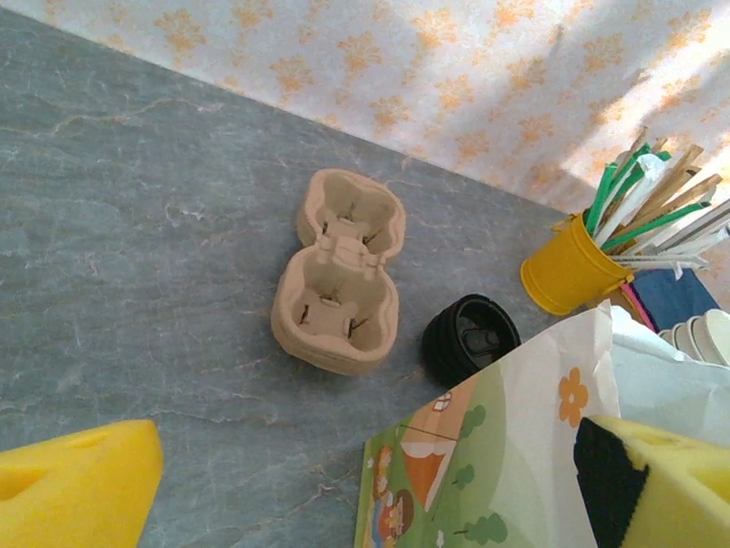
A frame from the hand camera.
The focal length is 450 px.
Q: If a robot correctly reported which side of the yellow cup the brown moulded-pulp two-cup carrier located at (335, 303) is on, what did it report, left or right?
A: left
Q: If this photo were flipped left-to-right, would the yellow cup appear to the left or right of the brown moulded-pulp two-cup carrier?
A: left
